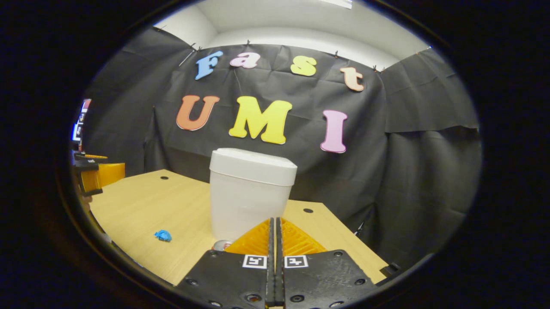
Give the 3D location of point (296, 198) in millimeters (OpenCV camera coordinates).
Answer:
(128, 286, 840)

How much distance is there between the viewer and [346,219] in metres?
0.819

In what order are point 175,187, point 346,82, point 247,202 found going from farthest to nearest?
point 346,82 → point 175,187 → point 247,202

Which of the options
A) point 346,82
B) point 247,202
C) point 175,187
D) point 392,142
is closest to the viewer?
point 247,202

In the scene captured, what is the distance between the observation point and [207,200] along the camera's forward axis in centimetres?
56.2

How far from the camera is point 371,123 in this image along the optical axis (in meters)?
0.760

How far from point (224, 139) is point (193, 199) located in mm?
448

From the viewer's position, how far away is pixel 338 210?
824 mm

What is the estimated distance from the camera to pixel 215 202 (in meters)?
0.288

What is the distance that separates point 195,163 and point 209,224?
560 mm

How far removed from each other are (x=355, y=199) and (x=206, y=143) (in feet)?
3.575

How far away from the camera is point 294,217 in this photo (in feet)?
1.882

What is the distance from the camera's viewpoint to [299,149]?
2.638 feet

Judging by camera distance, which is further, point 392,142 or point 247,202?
point 392,142

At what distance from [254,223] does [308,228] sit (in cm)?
29.2

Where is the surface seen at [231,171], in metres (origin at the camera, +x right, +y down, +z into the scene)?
(-0.094, 0.030, 0.275)

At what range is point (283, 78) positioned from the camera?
2.646ft

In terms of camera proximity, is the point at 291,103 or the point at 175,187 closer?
the point at 175,187

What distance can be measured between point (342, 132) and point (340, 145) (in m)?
0.096

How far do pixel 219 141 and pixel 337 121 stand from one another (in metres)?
0.748

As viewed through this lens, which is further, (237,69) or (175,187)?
(237,69)

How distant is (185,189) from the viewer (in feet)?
1.962

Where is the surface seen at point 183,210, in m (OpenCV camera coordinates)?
(-0.362, 0.227, 0.404)
